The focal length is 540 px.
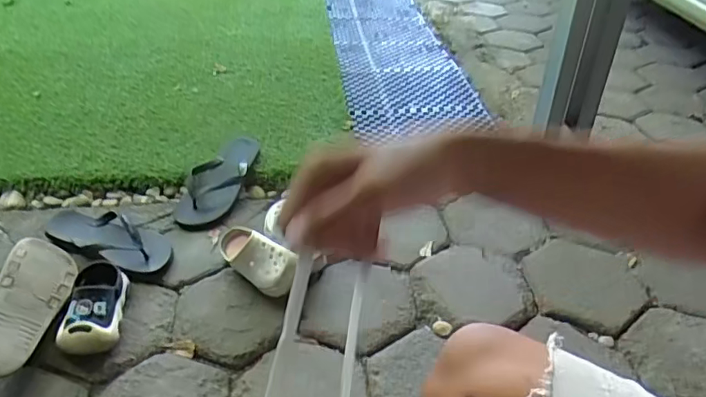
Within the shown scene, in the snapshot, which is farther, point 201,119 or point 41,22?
point 41,22

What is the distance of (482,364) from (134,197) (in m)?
0.878

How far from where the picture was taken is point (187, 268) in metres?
1.004

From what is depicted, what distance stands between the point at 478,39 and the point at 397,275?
52.60 inches

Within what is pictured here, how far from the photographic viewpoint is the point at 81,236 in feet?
3.269

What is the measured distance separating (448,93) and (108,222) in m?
0.943

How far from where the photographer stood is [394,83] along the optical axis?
1573mm

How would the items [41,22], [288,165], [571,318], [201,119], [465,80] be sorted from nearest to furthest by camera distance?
[571,318], [288,165], [201,119], [465,80], [41,22]

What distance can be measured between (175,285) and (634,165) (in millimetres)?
802

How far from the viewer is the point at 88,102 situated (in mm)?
1408

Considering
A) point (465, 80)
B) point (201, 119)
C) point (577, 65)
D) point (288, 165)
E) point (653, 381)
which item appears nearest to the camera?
point (653, 381)

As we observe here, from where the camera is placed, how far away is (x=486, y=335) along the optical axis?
0.526m

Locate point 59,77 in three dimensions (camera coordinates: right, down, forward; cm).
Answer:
(-81.6, -33.7, 150.7)

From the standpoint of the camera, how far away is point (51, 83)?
148.3 cm

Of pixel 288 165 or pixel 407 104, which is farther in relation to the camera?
pixel 407 104

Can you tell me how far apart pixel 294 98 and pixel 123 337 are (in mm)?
801

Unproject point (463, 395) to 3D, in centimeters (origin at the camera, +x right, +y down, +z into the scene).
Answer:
(9.8, 17.4, 48.1)

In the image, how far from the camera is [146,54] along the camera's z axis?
5.299 ft

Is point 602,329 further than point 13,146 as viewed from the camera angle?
No

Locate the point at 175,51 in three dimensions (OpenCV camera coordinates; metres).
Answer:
(-0.546, -0.451, 1.664)

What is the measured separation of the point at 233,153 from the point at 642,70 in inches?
54.61

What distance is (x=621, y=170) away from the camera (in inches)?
15.02

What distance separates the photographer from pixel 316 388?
789 millimetres
